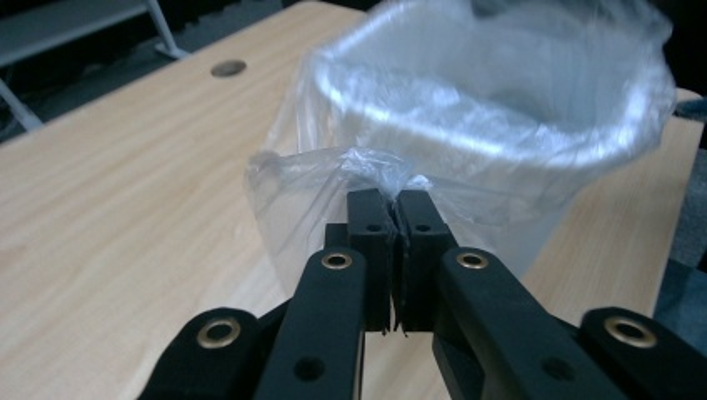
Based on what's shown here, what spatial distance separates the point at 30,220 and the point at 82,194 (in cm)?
4.5

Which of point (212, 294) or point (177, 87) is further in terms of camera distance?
point (177, 87)

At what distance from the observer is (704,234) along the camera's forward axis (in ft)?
3.278

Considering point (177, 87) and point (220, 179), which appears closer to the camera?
point (220, 179)

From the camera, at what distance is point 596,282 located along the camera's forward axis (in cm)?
25.1

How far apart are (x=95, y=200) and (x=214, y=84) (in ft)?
0.696

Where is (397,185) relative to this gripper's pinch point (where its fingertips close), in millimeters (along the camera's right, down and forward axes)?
(5, -12, 5)

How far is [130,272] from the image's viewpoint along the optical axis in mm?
279

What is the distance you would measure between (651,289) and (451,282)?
0.259 meters

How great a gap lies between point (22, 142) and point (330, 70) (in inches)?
17.67

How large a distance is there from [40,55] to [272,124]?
6.714ft

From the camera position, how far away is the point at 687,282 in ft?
1.029

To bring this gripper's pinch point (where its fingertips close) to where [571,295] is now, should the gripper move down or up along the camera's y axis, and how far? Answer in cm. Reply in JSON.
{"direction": "down", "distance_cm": 5.8}

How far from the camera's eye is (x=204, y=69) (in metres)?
0.501

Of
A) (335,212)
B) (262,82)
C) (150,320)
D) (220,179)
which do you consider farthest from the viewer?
(262,82)

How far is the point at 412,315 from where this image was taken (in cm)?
8.8

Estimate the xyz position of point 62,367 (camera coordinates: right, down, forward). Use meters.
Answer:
(-0.189, 0.109, 0.234)

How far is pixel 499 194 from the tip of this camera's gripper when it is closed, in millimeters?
48

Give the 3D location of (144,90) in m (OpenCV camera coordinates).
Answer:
(-0.274, -0.143, 0.470)

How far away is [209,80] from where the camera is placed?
1.562 feet

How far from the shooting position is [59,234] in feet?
1.020

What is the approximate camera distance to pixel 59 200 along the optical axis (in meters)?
0.338

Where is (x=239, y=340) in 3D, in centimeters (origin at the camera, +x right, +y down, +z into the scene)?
(-1.8, 2.2, 5.7)

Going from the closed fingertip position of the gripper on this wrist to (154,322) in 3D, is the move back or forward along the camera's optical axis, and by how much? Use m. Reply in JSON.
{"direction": "forward", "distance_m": 0.137}

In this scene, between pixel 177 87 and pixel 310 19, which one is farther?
pixel 310 19

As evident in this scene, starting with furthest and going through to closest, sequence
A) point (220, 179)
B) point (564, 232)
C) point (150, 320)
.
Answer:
point (220, 179) > point (564, 232) > point (150, 320)

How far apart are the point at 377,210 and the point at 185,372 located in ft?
0.188
